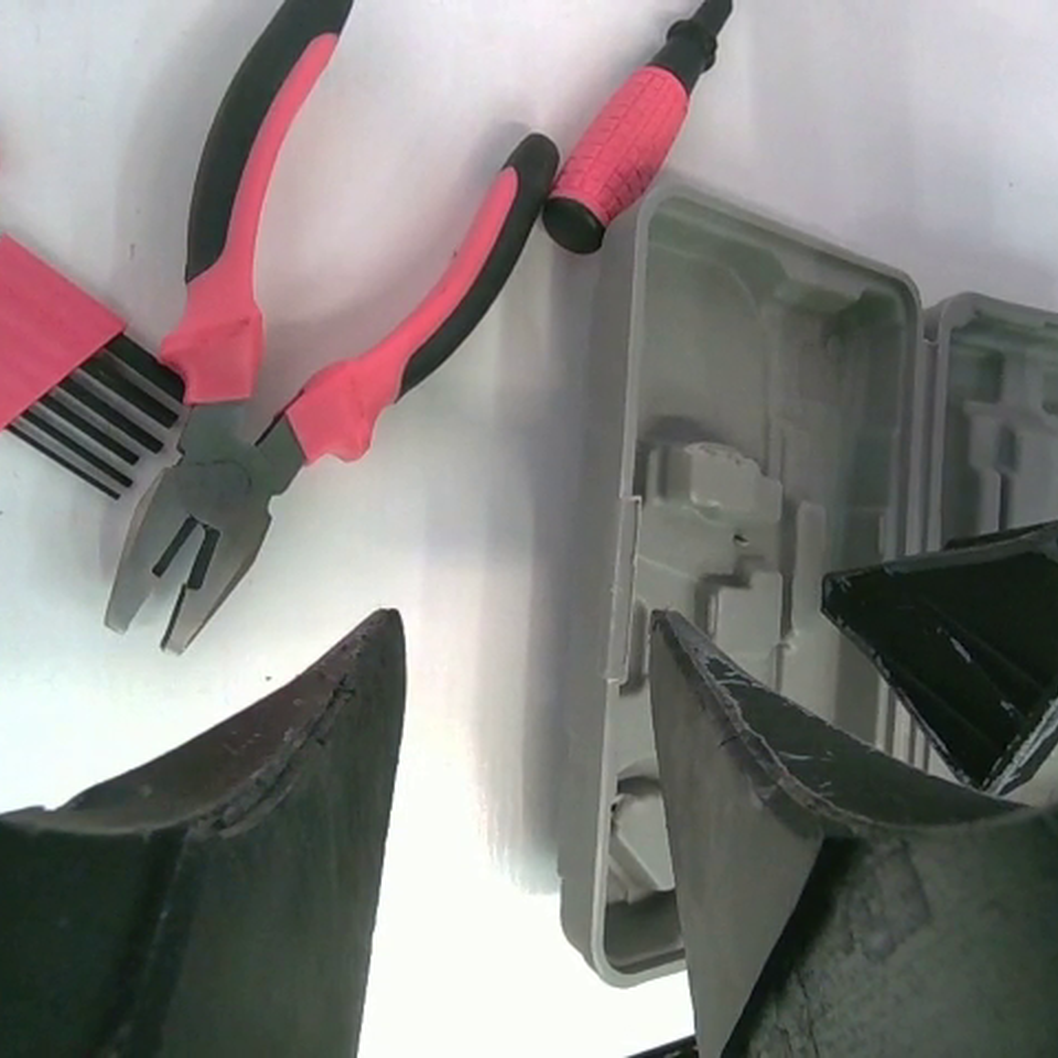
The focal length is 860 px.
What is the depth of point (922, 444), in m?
0.28
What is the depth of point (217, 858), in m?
0.06
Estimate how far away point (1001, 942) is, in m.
0.04
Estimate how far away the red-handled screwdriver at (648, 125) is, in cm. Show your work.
Physical span ≈ 2.0 cm
Opposite edges: (611, 100), (673, 142)
Apparent span = sqrt((673 - 611)^2 + (142 - 100)^2) = 75 px
Distance from the camera = focal length * physical span / apparent span = 860 * 2.0 / 75 = 22.9 cm
